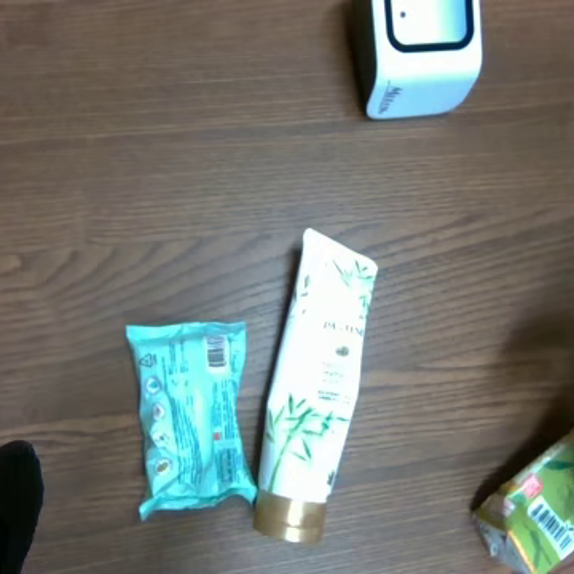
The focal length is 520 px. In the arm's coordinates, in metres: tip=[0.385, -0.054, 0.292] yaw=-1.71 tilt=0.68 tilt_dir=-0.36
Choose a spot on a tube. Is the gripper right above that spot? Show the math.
Tube: at (318, 373)
Going straight down, the gripper lands at: (230, 417)
Error right in the image ≈ 0.058 m
Error up in the image ≈ 0.030 m
Image right, in the arm's axes = (cos(yaw), sin(yaw)) = (cos(-1.71), sin(-1.71)) = (-0.139, -0.990)
Image up, in the arm's axes = (-sin(yaw), cos(yaw)) = (0.990, -0.139)
Move = error right × image right + error up × image up = 0.058 × (-0.139, -0.990) + 0.030 × (0.990, -0.139) = (0.022, -0.062) m
Goal = tip + move = (0.385, -0.054) + (0.022, -0.062) = (0.407, -0.116) m
Length of the move = √(0.022² + (-0.062)²) = 0.066 m
Lined up (within 0.02 m)? 0.066 ≥ 0.02, so no
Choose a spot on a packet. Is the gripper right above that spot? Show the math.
Packet: at (190, 356)
Going straight down, the gripper lands at: (230, 417)
Error right in the image ≈ -0.030 m
Error up in the image ≈ 0.042 m
Image right, in the arm's axes = (cos(yaw), sin(yaw)) = (cos(-1.71), sin(-1.71)) = (-0.139, -0.990)
Image up, in the arm's axes = (-sin(yaw), cos(yaw)) = (0.990, -0.139)
Move = error right × image right + error up × image up = -0.030 × (-0.139, -0.990) + 0.042 × (0.990, -0.139) = (0.046, 0.024) m
Goal = tip + move = (0.385, -0.054) + (0.046, 0.024) = (0.431, -0.030) m
Length of the move = √(0.046² + 0.024²) = 0.052 m
Lined up (within 0.02 m)? 0.052 ≥ 0.02, so no
